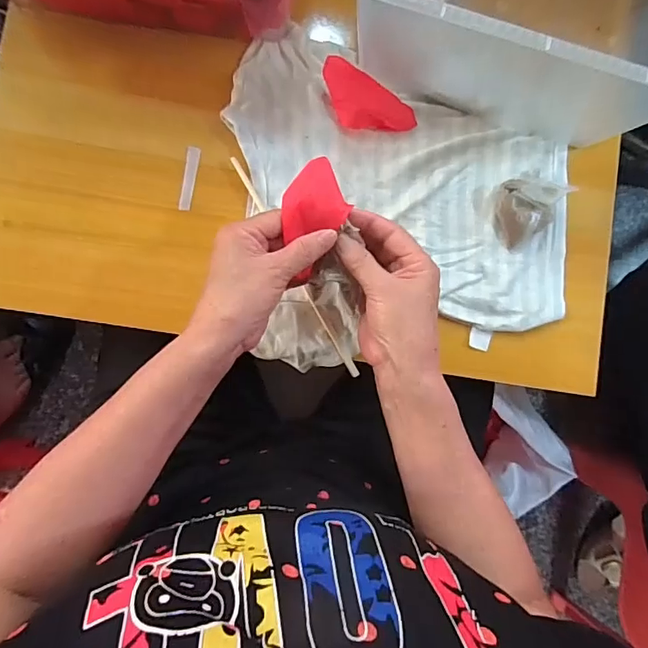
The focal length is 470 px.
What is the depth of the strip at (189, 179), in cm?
43.2
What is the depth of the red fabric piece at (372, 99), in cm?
43.8
